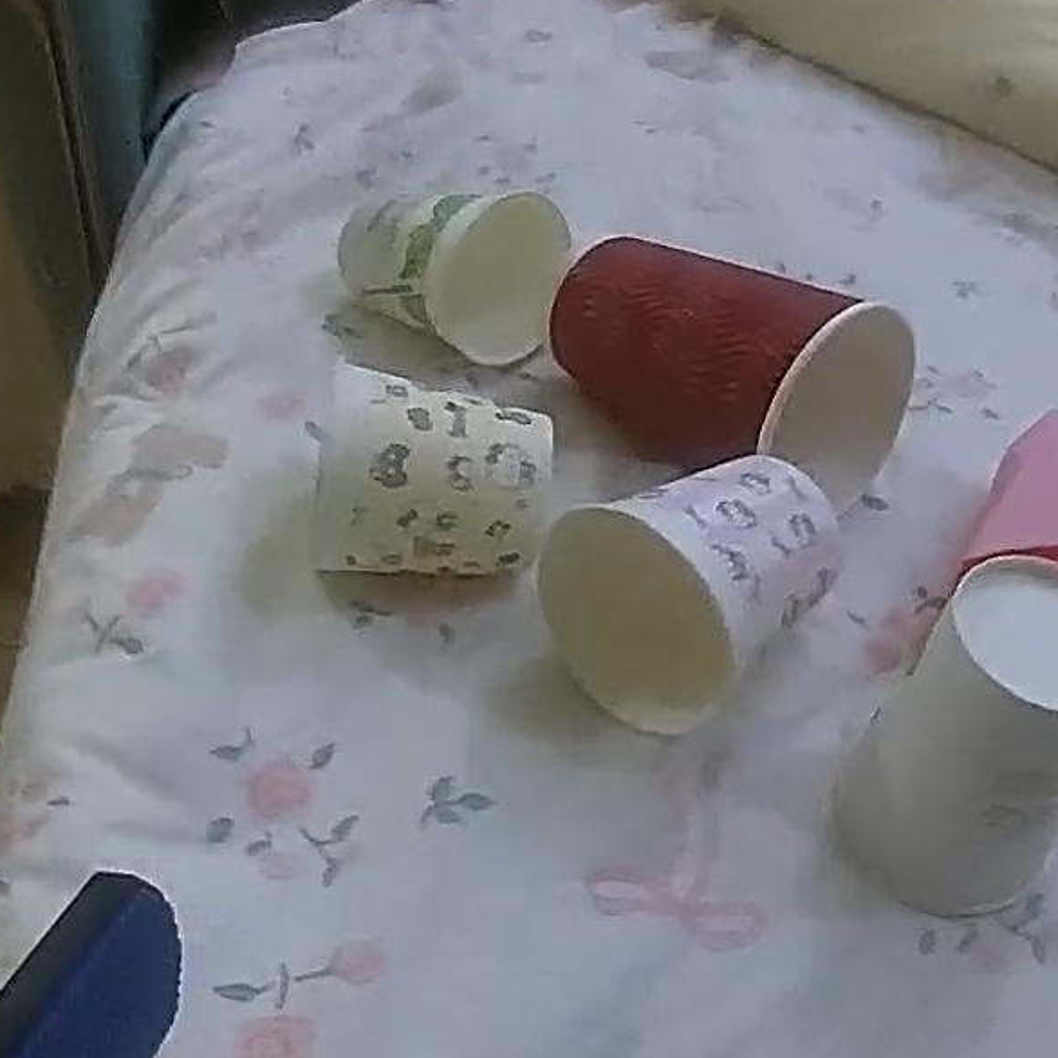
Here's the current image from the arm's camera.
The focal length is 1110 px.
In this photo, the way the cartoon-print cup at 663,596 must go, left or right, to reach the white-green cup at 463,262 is left.
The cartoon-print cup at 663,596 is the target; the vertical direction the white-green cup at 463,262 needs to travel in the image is down.
